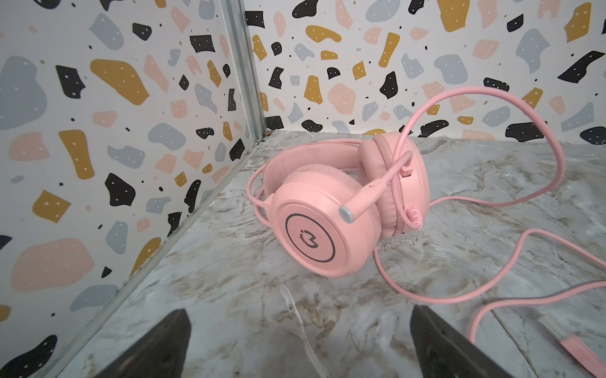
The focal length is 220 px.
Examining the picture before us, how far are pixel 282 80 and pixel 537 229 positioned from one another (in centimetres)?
46.3

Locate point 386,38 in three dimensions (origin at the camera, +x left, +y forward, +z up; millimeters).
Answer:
(-145, 395, 243)

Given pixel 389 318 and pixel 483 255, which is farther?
pixel 483 255

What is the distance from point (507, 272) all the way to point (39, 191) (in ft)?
1.491

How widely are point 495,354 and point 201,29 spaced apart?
1.733 feet

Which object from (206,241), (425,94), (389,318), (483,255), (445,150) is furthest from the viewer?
(425,94)

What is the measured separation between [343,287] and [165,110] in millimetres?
335

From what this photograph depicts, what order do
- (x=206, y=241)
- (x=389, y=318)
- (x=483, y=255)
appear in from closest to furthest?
(x=389, y=318), (x=483, y=255), (x=206, y=241)

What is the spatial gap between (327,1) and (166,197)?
1.325ft

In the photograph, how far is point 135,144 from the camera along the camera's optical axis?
11.65 inches

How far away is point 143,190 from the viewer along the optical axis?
31.0 centimetres

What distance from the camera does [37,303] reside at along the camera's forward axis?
21.6 cm

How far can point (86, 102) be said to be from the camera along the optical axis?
245 mm

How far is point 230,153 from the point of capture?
0.480 metres

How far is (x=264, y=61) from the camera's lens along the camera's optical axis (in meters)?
0.475

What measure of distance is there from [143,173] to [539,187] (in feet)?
1.744

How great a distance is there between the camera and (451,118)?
1.420ft

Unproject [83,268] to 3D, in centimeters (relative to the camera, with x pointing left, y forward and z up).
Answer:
(25.1, 25.0, -8.5)

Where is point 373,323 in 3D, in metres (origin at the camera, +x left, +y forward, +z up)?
(-0.059, 0.186, -0.107)

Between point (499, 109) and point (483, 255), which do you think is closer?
point (483, 255)

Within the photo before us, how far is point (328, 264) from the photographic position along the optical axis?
19.7cm

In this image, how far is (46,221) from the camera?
0.721 ft

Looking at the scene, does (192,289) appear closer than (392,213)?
No
